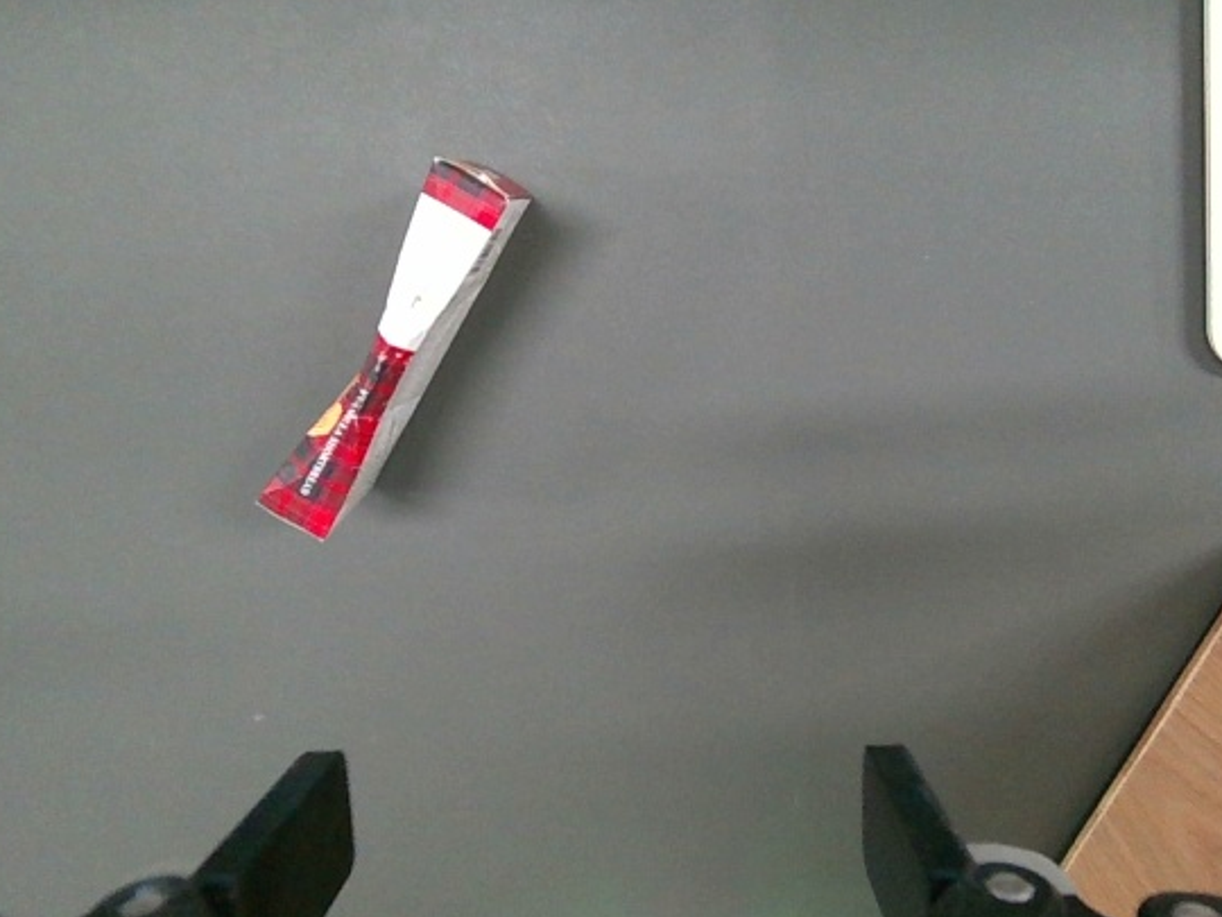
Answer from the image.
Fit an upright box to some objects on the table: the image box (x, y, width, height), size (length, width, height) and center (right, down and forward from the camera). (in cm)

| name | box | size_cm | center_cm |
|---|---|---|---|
| red plaid snack packet | [258, 158, 274, 381] | [21.1, 4.7, 11.4] | [-11.1, -6.4, 50.2] |

